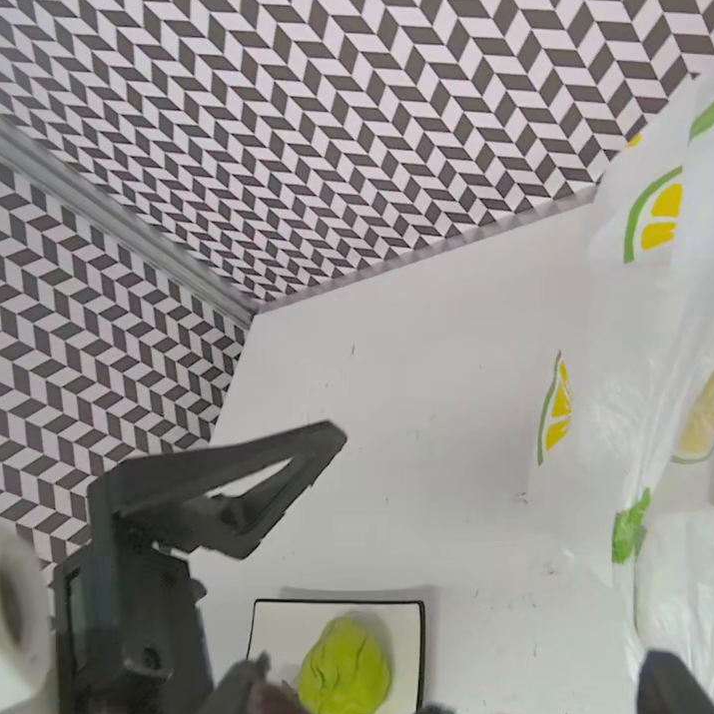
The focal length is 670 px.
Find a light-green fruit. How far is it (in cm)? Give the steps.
Pixel: (344, 674)
Endpoints: (313, 645), (376, 708)
Size in the image = √((376 - 313)² + (708 - 645)²) = 89 px
Physical size ≈ 6.4 cm
Depth = focal length · physical size / size in the image = 670 · 6.4 / 89 = 48.2 cm
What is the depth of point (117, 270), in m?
0.924
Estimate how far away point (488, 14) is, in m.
0.532
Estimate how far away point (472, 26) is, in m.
0.543
